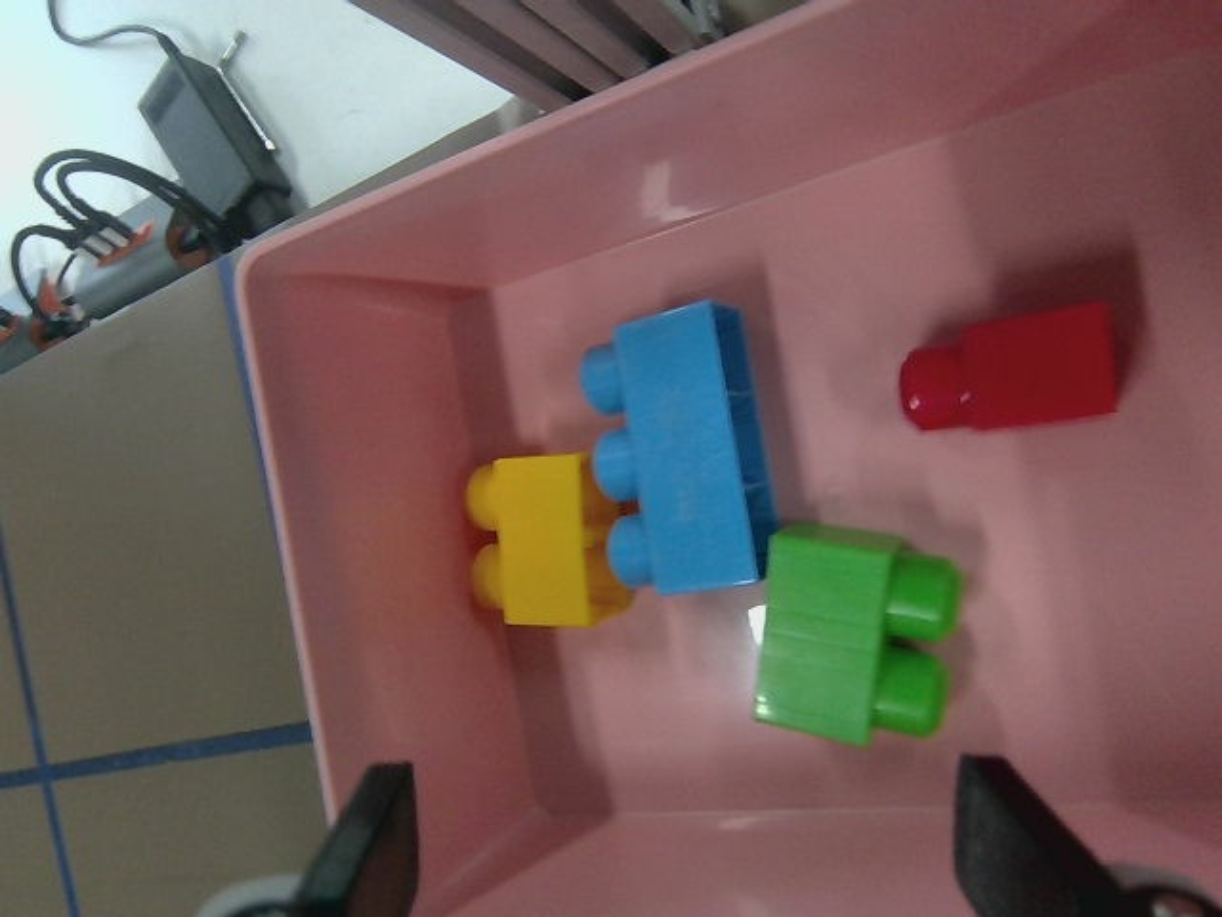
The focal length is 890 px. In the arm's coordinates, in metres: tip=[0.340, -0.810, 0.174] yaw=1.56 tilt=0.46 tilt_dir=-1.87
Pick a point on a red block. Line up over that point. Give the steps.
Red block: pixel (1041, 367)
Spot straight below the gripper: (836, 642)
Gap right in the image ~ 0.060 m
Gap up in the image ~ 0.083 m
Image right, in the arm's axes = (cos(yaw), sin(yaw)) = (cos(1.56), sin(1.56)) = (0.011, 1.000)
Image up, in the arm's axes = (-sin(yaw), cos(yaw)) = (-1.000, 0.011)
Move = gap right * image right + gap up * image up = 0.060 * (0.011, 1.000) + 0.083 * (-1.000, 0.011) = (-0.082, 0.061) m
New position = tip + move = (0.340, -0.810) + (-0.082, 0.061) = (0.258, -0.749) m
Distance to move = sqrt((-0.082)**2 + 0.061**2) = 0.102 m
Already lined up (within 0.02 m)? 0.102 >= 0.02, so no
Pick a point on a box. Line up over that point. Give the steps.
Box: pixel (875, 176)
Spot straight below the gripper: (836, 642)
Gap right in the image ~ 0.012 m
Gap up in the image ~ 0.152 m
Image right, in the arm's axes = (cos(yaw), sin(yaw)) = (cos(1.56), sin(1.56)) = (0.011, 1.000)
Image up, in the arm's axes = (-sin(yaw), cos(yaw)) = (-1.000, 0.011)
Move = gap right * image right + gap up * image up = 0.012 * (0.011, 1.000) + 0.152 * (-1.000, 0.011) = (-0.152, 0.014) m
New position = tip + move = (0.340, -0.810) + (-0.152, 0.014) = (0.188, -0.796) m
Distance to move = sqrt((-0.152)**2 + 0.014**2) = 0.153 m
Already lined up (within 0.02 m)? 0.153 >= 0.02, so no
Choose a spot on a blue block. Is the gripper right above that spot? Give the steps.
Blue block: pixel (690, 459)
Spot straight below the gripper: (836, 642)
Gap right in the image ~ -0.047 m
Gap up in the image ~ 0.059 m
Image right, in the arm's axes = (cos(yaw), sin(yaw)) = (cos(1.56), sin(1.56)) = (0.011, 1.000)
Image up, in the arm's axes = (-sin(yaw), cos(yaw)) = (-1.000, 0.011)
Move = gap right * image right + gap up * image up = -0.047 * (0.011, 1.000) + 0.059 * (-1.000, 0.011) = (-0.060, -0.046) m
New position = tip + move = (0.340, -0.810) + (-0.060, -0.046) = (0.280, -0.856) m
Distance to move = sqrt((-0.060)**2 + (-0.046)**2) = 0.076 m
Lined up (within 0.02 m)? 0.076 >= 0.02, so no
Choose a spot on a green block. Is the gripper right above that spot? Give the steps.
Green block: pixel (850, 591)
Spot straight below the gripper: (836, 642)
Gap right in the image ~ 0.005 m
Gap up in the image ~ 0.016 m
Image right, in the arm's axes = (cos(yaw), sin(yaw)) = (cos(1.56), sin(1.56)) = (0.011, 1.000)
Image up, in the arm's axes = (-sin(yaw), cos(yaw)) = (-1.000, 0.011)
Move = gap right * image right + gap up * image up = 0.005 * (0.011, 1.000) + 0.016 * (-1.000, 0.011) = (-0.016, 0.005) m
New position = tip + move = (0.340, -0.810) + (-0.016, 0.005) = (0.324, -0.805) m
Distance to move = sqrt((-0.016)**2 + 0.005**2) = 0.017 m
Lined up (within 0.02 m)? 0.017 < 0.02, so yes
